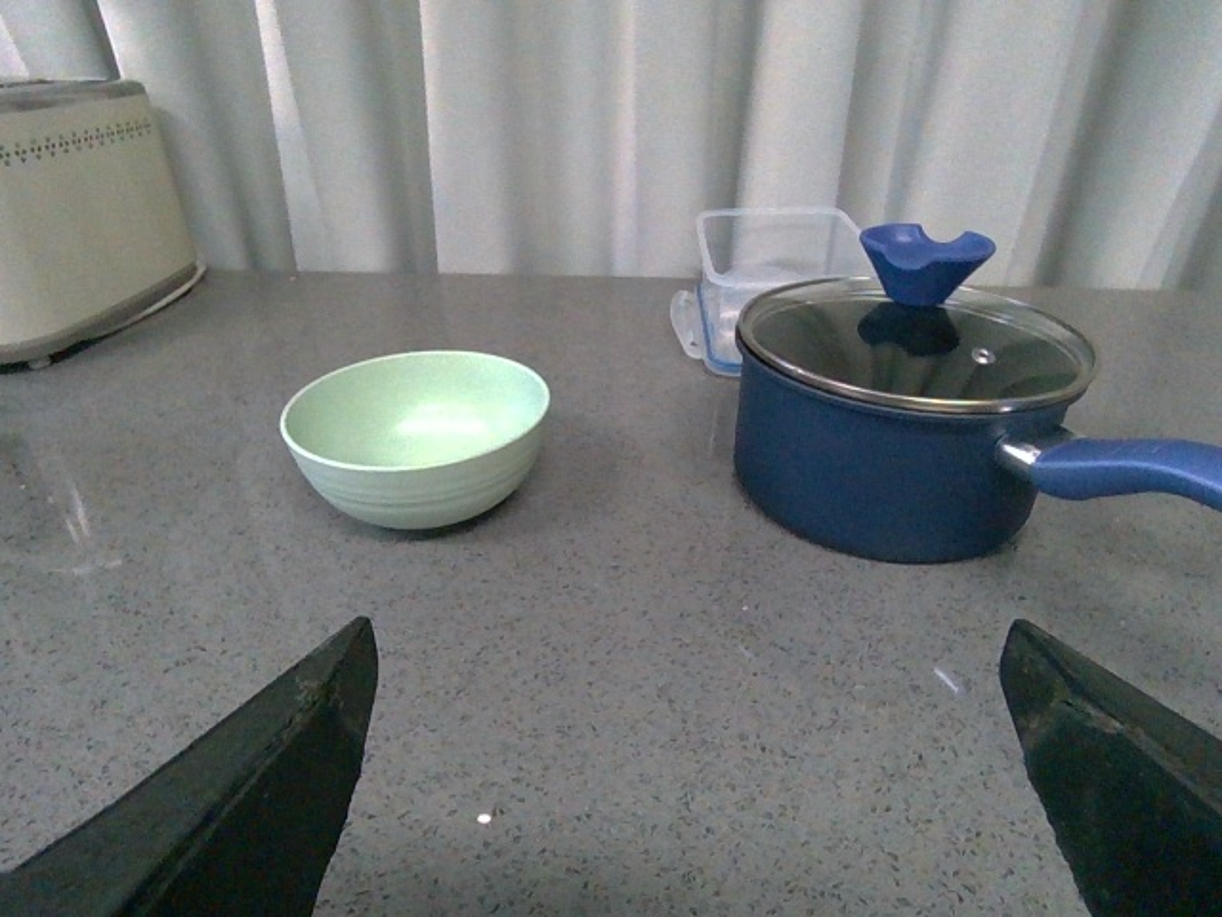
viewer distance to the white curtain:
28.3 inches
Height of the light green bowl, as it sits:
2.2 inches
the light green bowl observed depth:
17.7 inches
